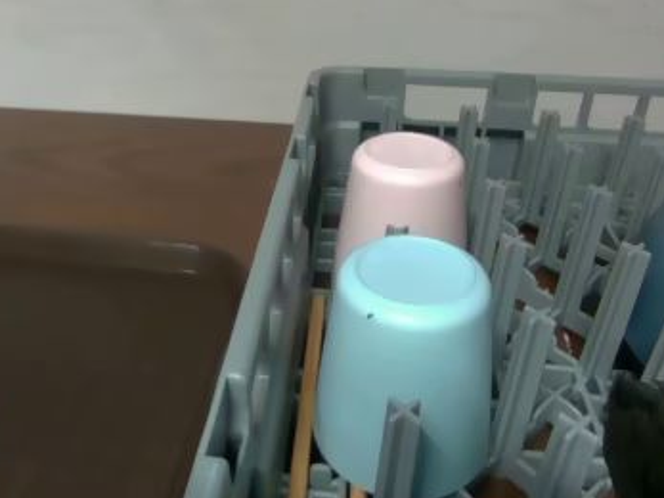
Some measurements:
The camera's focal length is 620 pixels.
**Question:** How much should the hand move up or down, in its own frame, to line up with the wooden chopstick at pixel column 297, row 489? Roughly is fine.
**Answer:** 13 cm down

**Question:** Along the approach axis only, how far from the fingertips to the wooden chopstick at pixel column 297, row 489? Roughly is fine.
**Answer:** ~11 cm

